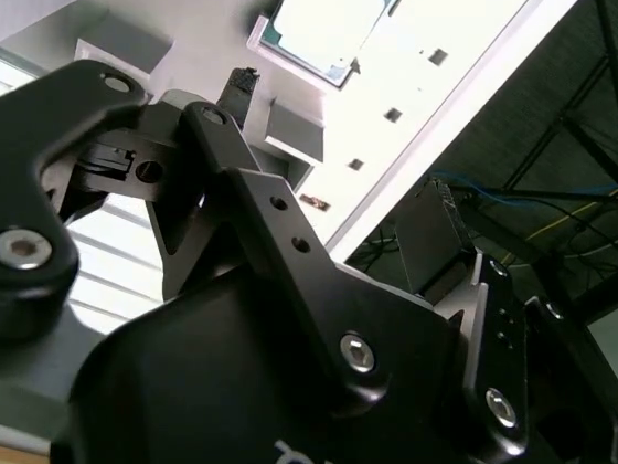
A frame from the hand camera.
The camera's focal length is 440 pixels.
### Point <531, 447> — depth in centimetres?
Point <531, 447> is at a depth of 8.3 cm.

### Point <534, 177> — depth in centimetres?
Point <534, 177> is at a depth of 122.3 cm.

### Point <489, 232> — depth in centimetres?
Point <489, 232> is at a depth of 133.7 cm.

### Point <118, 308> — depth in centimetres?
Point <118, 308> is at a depth of 38.0 cm.

### Point <107, 80> — depth in centimetres?
Point <107, 80> is at a depth of 9.9 cm.

### Point <299, 149> — depth in centimetres?
Point <299, 149> is at a depth of 22.5 cm.

### Say how far point <118, 308> is from point <423, 340>. (in centimetres)
Point <118, 308> and point <423, 340> are 34.9 cm apart.

### i need the depth for point <423, 340>
(in centimetres)
Looking through the camera, point <423, 340> is about 9.1 cm away.

